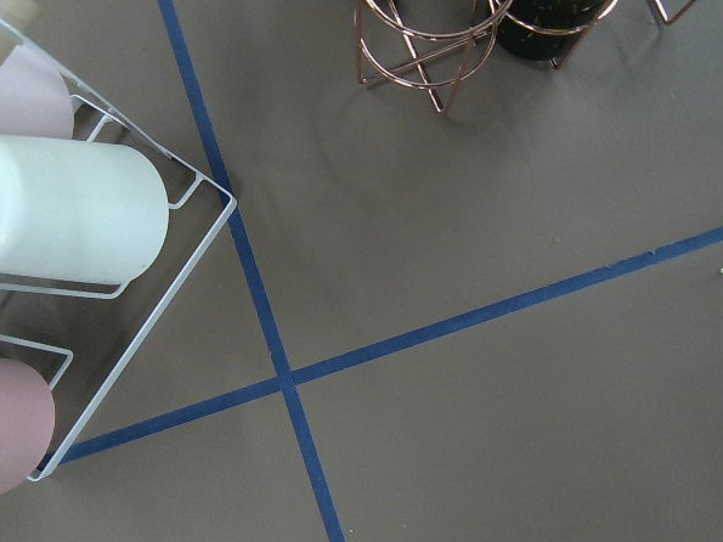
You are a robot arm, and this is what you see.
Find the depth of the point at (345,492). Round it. 38 cm
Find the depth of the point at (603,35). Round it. 41 cm
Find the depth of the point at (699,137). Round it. 40 cm
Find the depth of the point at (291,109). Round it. 40 cm
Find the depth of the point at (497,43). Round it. 40 cm
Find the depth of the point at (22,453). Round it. 30 cm
